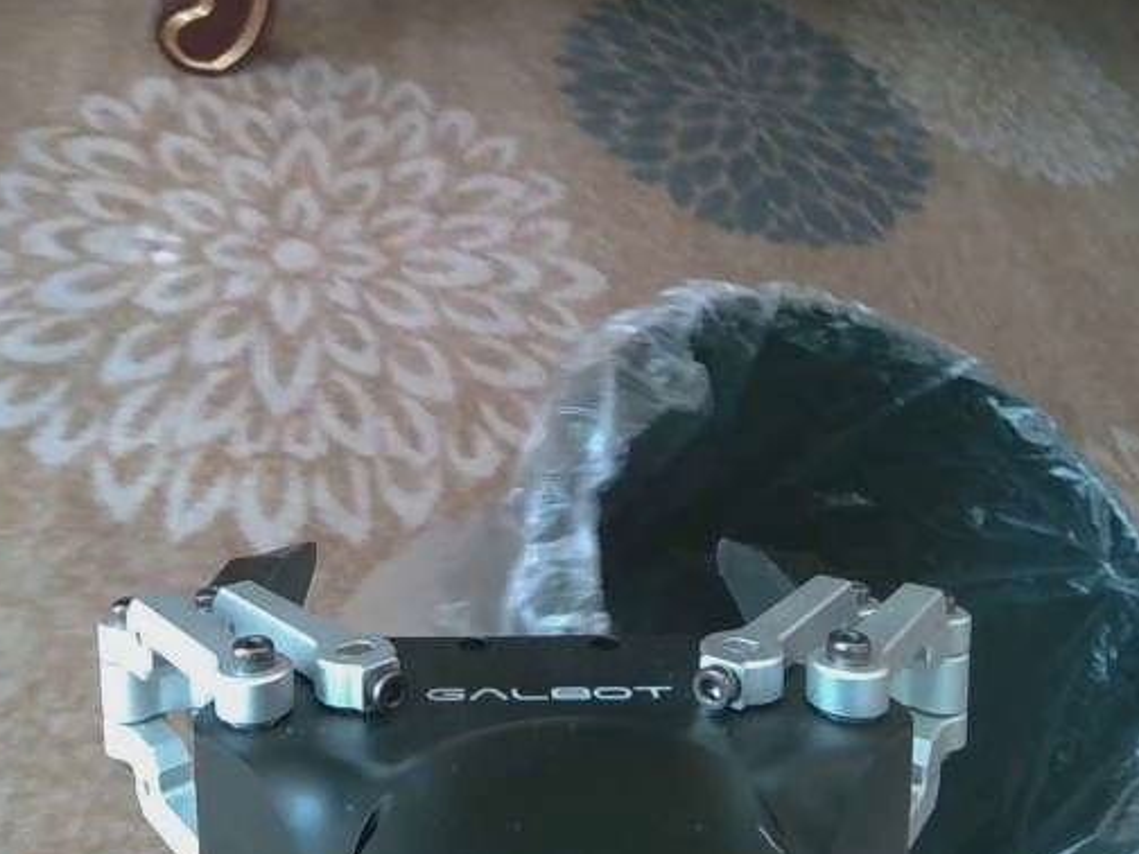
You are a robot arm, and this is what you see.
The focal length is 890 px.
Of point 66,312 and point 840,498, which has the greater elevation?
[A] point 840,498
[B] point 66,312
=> A
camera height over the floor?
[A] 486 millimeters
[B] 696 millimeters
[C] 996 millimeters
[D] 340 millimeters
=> A
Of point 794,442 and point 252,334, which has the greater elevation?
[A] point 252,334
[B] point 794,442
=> B
